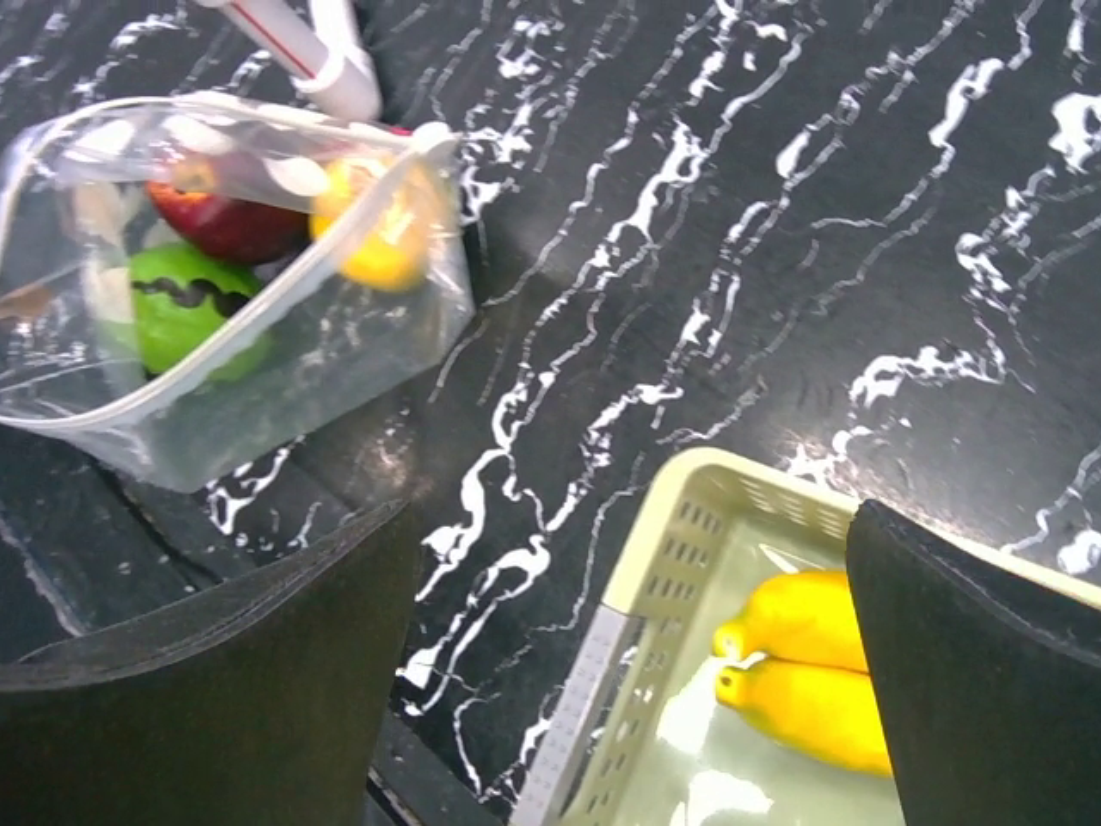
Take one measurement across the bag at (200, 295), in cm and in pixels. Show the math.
Actual size ≈ 17.9 cm
Edges: (173, 490), (229, 96)
Size in pixels = sqrt((229 - 173)^2 + (490 - 96)^2) = 398 px
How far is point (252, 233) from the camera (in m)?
0.372
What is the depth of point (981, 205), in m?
0.342
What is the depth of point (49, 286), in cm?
29.6
